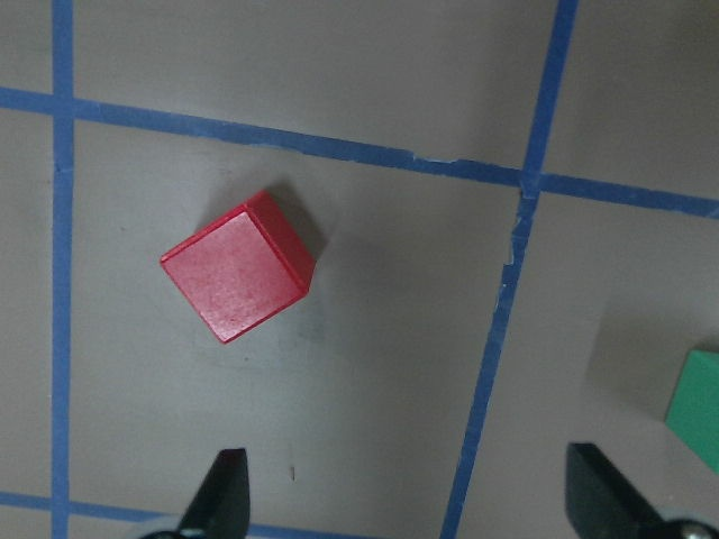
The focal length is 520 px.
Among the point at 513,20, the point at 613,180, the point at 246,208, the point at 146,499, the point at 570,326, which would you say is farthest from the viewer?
the point at 146,499

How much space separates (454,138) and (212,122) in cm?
12.2

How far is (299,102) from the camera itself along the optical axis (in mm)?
259

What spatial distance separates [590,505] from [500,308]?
0.552 feet

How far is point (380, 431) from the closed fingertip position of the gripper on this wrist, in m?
0.156

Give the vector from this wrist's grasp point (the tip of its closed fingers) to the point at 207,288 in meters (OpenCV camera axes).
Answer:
(-0.082, -0.050, 0.073)

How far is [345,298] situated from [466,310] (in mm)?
68

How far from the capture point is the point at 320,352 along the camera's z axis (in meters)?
0.297

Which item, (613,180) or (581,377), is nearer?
(613,180)

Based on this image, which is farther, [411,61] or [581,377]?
[581,377]

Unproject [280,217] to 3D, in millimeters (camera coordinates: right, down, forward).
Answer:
(-42, -28, 264)

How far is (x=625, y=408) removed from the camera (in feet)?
1.020

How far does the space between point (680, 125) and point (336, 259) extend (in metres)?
0.190

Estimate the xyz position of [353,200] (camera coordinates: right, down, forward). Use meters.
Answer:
(-0.005, -0.037, 0.273)

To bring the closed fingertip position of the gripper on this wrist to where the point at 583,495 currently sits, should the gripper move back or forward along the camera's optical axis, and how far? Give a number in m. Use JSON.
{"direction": "back", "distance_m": 0.027}

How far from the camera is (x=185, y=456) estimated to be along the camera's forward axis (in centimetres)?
31.3

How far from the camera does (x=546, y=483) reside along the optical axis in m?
0.324

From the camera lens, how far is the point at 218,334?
0.239 m

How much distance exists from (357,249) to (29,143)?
0.174 m

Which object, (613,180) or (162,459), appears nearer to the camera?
(613,180)

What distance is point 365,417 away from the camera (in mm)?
309

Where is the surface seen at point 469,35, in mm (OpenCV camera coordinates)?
(52, -115, 252)

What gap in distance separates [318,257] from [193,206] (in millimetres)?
70

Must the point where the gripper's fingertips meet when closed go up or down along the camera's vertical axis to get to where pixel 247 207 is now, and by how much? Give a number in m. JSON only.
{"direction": "up", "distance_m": 0.085}

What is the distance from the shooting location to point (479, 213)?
0.906ft

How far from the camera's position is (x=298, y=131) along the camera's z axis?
263mm

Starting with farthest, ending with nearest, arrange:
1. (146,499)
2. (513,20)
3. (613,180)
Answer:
1. (146,499)
2. (613,180)
3. (513,20)
